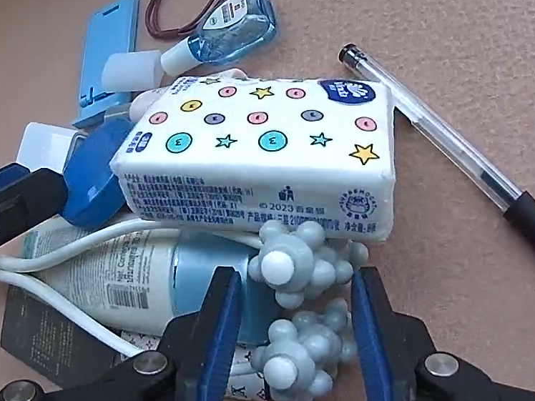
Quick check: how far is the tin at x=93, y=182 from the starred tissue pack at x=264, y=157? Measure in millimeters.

88

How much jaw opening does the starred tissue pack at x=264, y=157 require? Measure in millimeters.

45

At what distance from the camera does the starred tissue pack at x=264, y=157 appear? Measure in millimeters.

110

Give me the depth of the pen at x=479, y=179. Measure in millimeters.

134

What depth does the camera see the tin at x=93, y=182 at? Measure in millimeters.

160

